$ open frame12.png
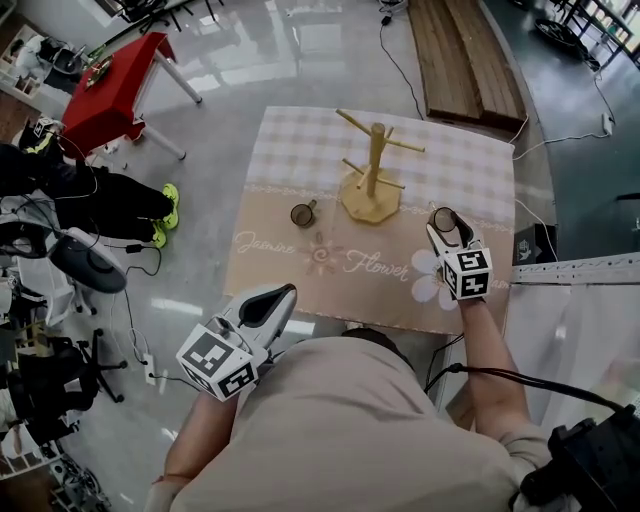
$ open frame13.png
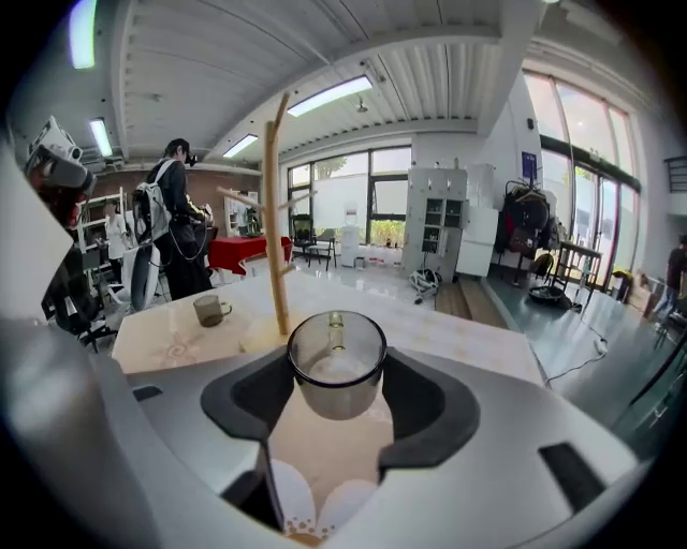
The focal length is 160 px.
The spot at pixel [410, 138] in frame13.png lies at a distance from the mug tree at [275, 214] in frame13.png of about 3.55 m.
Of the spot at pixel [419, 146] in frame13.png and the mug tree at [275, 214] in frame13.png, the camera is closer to the mug tree at [275, 214] in frame13.png.
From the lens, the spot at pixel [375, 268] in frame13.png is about 3.33 m away.
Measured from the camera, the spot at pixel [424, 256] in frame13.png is 2.50 m away.
